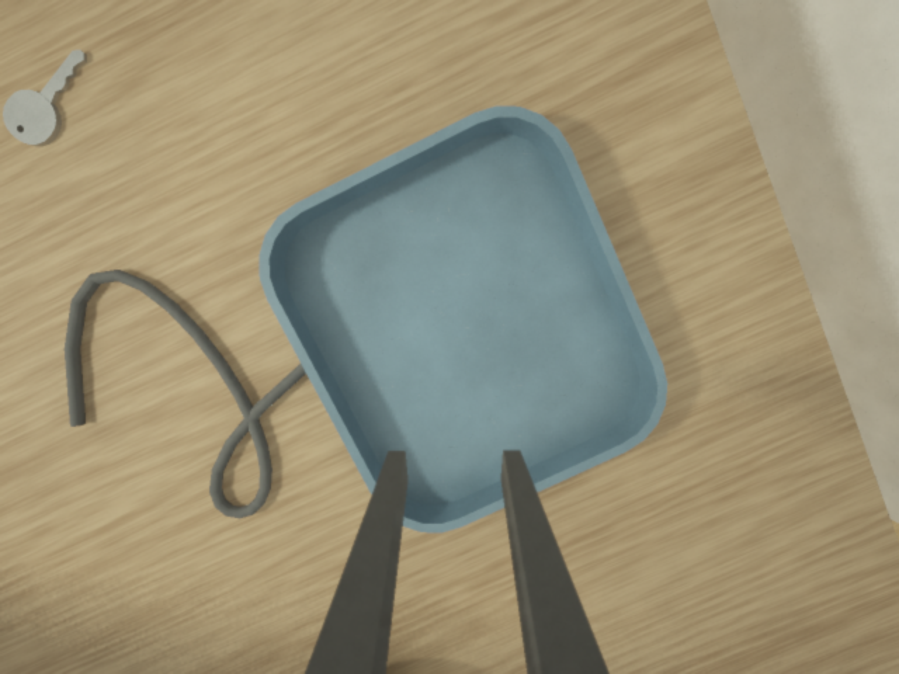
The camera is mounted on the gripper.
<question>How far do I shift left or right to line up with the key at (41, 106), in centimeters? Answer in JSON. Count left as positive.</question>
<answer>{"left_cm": 22.4}</answer>
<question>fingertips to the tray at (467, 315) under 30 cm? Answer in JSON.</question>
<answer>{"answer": true}</answer>
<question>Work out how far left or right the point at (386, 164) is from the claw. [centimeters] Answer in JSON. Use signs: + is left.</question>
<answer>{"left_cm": 3.4}</answer>
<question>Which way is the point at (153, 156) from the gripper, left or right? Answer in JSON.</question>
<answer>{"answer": "left"}</answer>
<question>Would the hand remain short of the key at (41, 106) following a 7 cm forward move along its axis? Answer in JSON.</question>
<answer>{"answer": true}</answer>
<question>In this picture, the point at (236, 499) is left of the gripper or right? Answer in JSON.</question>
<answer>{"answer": "left"}</answer>
